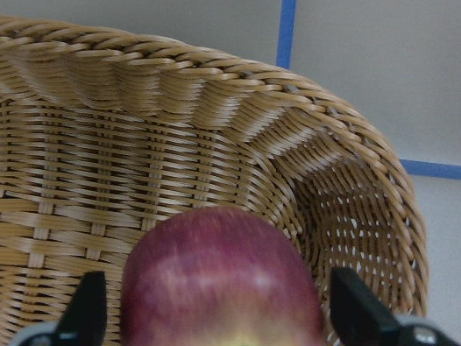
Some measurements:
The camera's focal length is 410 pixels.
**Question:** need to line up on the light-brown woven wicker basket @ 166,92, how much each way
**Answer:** Left 0.023 meters, up 0.074 meters

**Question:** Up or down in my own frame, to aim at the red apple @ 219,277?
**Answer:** Up

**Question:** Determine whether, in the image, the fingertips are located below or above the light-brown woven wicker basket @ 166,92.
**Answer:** Below

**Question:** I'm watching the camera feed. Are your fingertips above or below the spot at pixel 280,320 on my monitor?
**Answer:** Above

